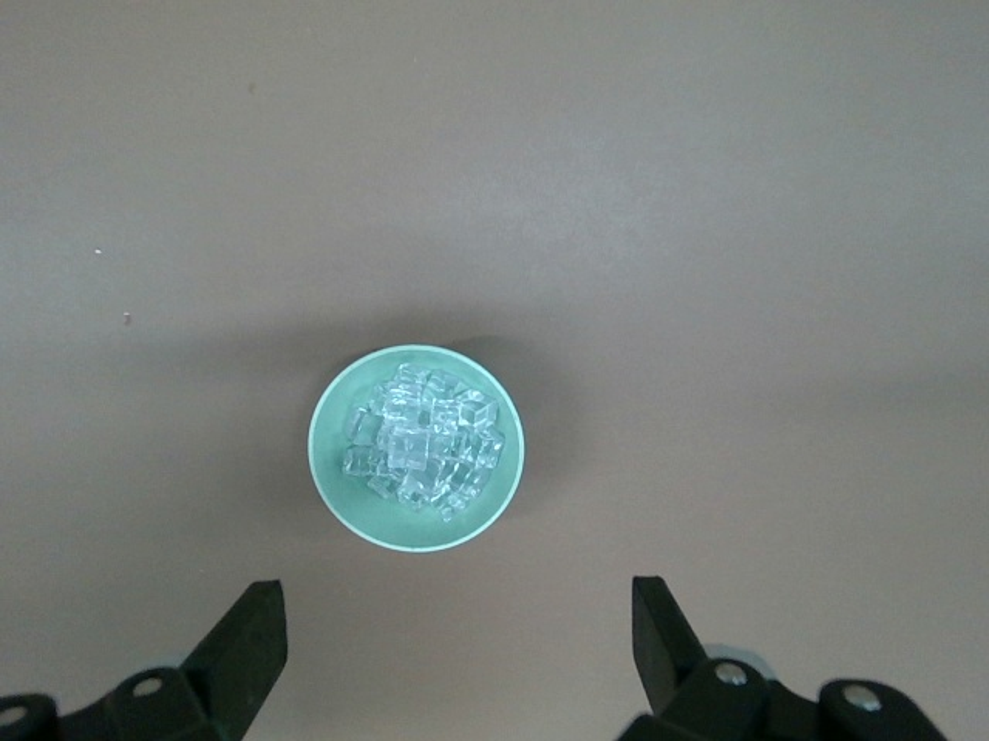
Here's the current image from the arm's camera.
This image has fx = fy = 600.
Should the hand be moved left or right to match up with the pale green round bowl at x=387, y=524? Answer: Pretty sure it's left.
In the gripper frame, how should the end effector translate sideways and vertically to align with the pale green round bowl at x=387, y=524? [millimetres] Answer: Go 61 mm to the left and 68 mm down.
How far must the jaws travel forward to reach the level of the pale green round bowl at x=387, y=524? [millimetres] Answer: Approximately 228 mm.
